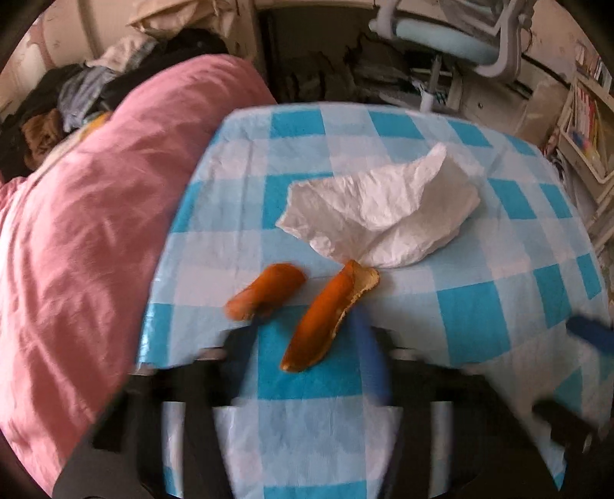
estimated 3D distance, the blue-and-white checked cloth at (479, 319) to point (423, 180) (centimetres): 10.0
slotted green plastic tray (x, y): no slotted green plastic tray visible
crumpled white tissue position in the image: (387, 211)
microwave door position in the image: microwave door not visible
